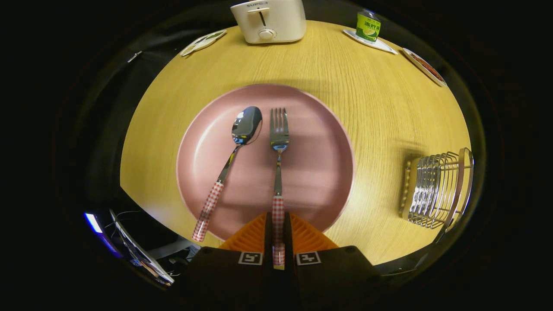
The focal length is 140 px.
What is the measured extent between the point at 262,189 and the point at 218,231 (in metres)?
0.081

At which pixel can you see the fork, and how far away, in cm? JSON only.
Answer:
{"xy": [279, 172], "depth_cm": 14.9}

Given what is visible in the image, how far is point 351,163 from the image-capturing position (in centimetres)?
12.9

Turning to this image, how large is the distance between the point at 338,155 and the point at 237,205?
0.430 feet

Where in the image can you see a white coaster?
(379,45)

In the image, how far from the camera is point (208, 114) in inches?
6.39

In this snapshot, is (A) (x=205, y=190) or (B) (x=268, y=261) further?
(A) (x=205, y=190)

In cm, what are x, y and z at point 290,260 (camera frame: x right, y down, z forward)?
(0.6, 6.8, 6.5)

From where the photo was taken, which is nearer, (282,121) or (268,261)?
(268,261)

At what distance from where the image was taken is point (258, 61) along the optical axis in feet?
0.638

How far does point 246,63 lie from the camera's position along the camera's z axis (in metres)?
0.196

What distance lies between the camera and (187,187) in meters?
0.153

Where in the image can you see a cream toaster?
(268, 19)

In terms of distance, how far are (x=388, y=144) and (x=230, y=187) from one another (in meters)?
0.212

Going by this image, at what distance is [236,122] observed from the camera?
0.545ft

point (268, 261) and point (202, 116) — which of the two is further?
point (202, 116)

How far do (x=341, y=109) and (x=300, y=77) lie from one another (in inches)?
3.32

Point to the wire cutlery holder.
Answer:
[436, 190]

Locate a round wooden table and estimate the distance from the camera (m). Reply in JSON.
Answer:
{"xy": [389, 108], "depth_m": 0.153}

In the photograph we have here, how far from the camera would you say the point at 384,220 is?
13.1 centimetres

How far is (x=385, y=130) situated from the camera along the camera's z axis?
0.491 ft

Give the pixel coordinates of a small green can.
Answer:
[367, 27]

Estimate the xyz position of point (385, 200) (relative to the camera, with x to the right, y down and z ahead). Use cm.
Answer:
(13.3, 5.7, 13.6)
